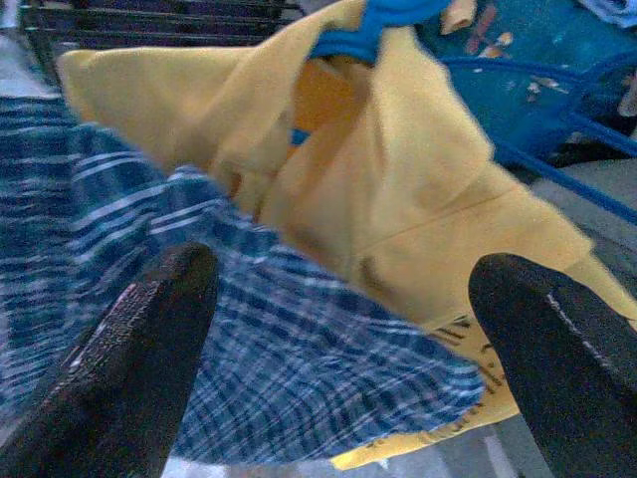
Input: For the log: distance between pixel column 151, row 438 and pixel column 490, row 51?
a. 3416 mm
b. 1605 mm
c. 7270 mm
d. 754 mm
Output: d
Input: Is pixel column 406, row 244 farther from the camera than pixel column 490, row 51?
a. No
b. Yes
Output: a
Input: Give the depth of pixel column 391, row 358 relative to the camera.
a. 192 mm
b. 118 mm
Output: a
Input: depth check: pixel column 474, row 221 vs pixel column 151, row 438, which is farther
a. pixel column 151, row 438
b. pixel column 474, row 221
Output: b
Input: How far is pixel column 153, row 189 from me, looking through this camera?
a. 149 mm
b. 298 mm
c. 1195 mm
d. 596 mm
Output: a
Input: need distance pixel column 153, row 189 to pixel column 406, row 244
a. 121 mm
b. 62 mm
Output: a
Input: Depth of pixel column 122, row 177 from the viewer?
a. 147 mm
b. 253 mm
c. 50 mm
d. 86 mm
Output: a
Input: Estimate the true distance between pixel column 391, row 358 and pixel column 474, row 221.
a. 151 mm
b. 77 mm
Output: b
